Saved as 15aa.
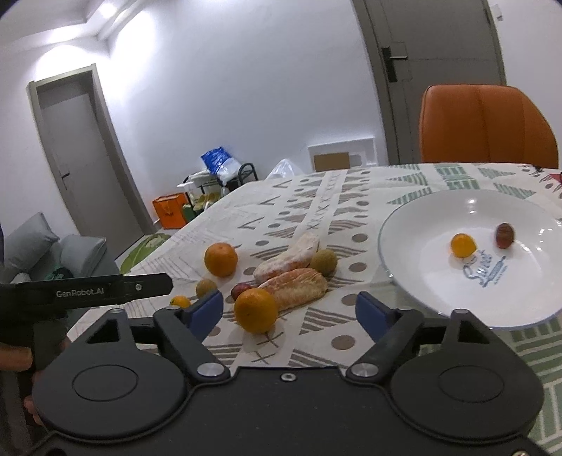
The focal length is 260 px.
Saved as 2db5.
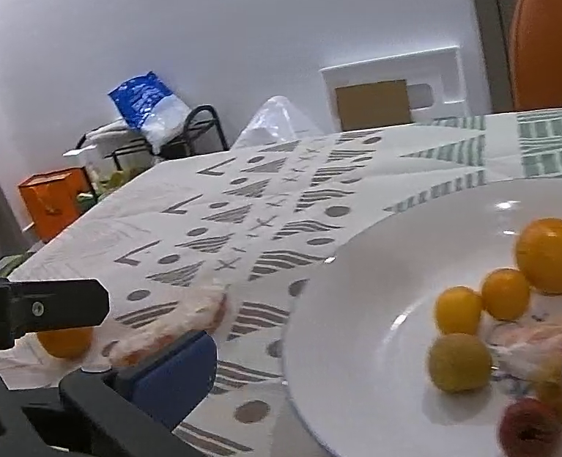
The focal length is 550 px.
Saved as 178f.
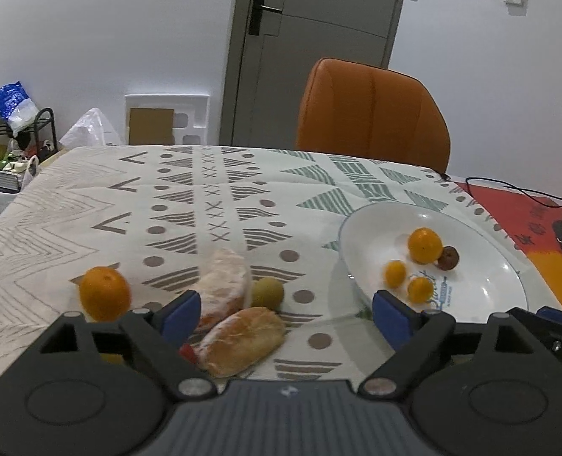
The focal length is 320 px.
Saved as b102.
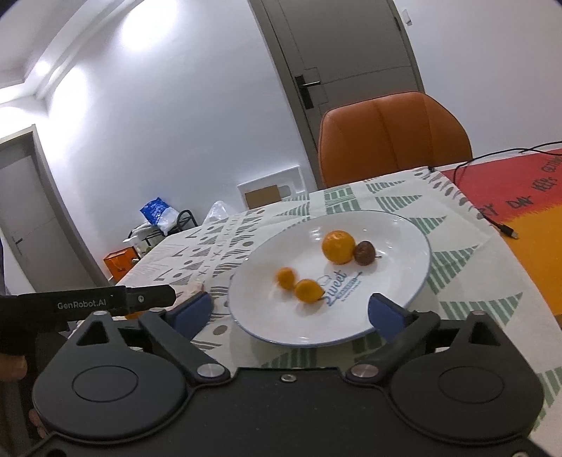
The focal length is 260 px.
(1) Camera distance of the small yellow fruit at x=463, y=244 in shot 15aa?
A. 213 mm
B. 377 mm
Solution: A
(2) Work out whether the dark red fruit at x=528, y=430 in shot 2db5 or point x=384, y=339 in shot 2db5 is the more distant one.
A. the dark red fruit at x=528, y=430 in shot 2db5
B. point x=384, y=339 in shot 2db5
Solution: B
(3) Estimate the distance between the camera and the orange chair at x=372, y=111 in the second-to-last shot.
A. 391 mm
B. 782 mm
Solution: B
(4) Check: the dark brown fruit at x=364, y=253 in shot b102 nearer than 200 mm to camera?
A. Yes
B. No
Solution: B
